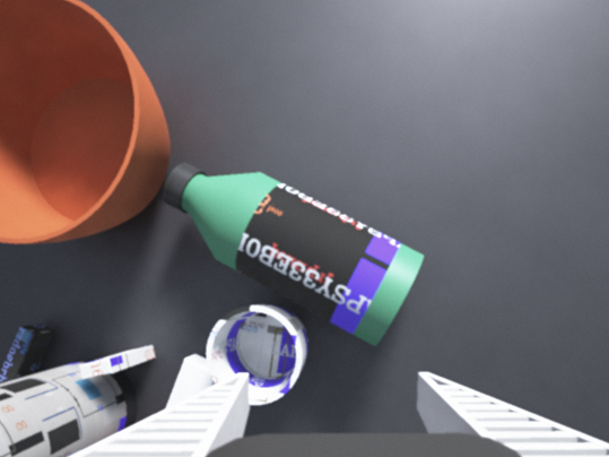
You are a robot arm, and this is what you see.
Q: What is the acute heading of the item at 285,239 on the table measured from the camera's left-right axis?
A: 28°
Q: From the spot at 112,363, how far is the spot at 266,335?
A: 10.0cm
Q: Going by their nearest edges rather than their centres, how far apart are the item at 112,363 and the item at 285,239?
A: 8.7cm
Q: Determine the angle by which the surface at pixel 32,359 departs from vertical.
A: 0°
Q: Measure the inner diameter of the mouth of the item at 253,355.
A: 5.3cm
